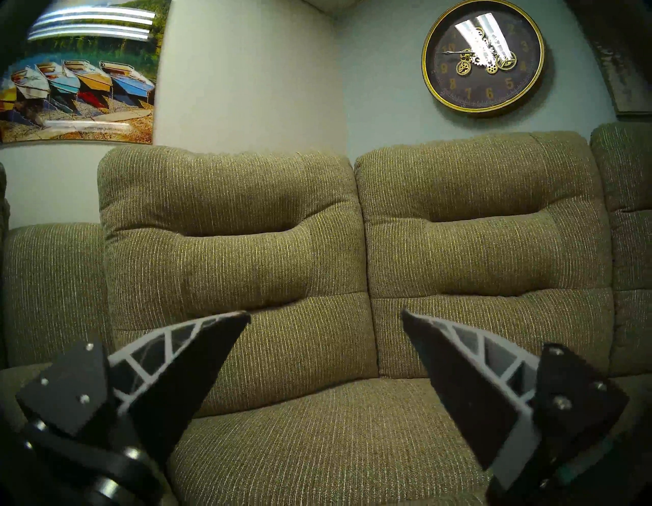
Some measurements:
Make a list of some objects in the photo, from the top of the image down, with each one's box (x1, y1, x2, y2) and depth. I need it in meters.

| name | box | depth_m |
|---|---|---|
| round wall clock | [422, 0, 545, 113] | 0.924 |
| boat picture | [100, 61, 155, 99] | 0.808 |
| beige fabric couch | [0, 124, 652, 504] | 0.528 |

